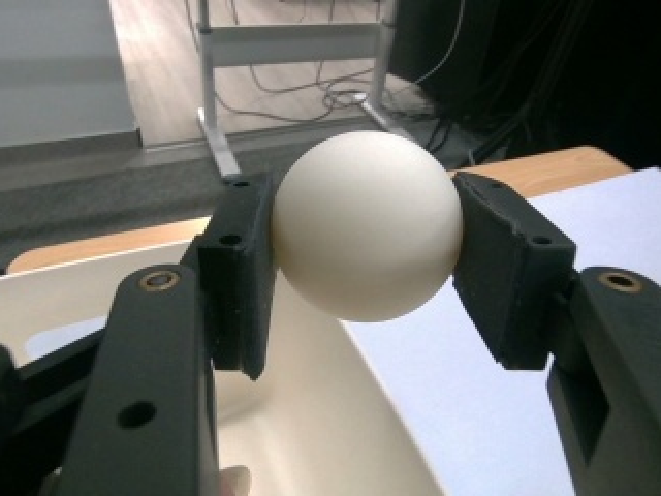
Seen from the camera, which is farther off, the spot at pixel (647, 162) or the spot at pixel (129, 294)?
spot at pixel (647, 162)
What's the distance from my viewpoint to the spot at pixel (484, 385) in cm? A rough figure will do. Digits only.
34
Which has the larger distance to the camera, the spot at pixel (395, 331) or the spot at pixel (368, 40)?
spot at pixel (368, 40)
